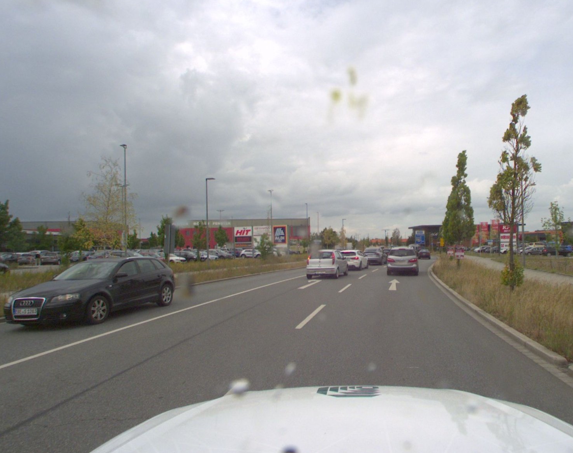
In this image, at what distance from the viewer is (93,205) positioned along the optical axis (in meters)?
24.0

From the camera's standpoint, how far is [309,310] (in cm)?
916

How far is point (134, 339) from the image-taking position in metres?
6.94

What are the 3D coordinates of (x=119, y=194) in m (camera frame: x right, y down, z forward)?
(-9.72, -1.85, 24.51)

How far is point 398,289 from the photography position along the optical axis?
44.0 ft

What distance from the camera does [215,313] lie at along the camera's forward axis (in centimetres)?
925

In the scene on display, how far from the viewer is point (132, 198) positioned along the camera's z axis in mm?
25049

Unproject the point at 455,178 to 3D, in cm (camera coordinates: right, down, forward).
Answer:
(1031, -290, 2183)

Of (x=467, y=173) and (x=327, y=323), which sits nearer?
(x=327, y=323)

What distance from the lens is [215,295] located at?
13291 mm

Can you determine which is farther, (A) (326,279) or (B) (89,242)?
(B) (89,242)

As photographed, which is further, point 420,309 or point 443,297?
point 443,297

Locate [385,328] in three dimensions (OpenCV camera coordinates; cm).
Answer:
(187, 190, 680)

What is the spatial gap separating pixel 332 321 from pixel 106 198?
2060cm

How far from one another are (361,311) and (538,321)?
3969 millimetres

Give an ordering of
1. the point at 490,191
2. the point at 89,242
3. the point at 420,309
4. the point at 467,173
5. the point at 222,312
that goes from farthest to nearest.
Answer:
1. the point at 89,242
2. the point at 467,173
3. the point at 490,191
4. the point at 222,312
5. the point at 420,309

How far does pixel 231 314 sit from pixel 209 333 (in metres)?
2.00

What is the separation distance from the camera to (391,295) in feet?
38.3

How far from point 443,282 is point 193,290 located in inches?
407

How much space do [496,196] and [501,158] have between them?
1.03 m

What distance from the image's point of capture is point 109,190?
24599 millimetres

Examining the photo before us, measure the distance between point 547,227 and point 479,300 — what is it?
26.8 m

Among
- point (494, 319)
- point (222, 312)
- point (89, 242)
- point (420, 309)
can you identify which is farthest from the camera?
point (89, 242)
